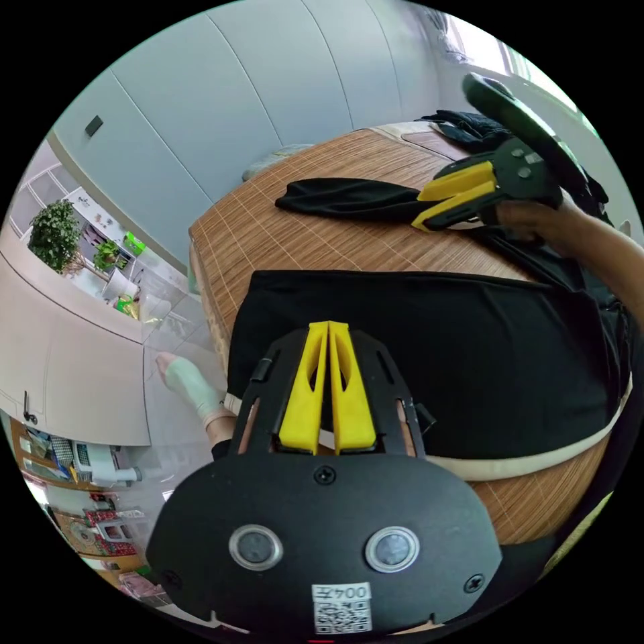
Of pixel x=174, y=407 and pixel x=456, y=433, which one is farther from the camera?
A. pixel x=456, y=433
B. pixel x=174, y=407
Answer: B.
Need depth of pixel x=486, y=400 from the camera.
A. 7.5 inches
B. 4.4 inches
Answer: A.
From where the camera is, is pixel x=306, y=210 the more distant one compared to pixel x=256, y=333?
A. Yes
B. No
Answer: A.
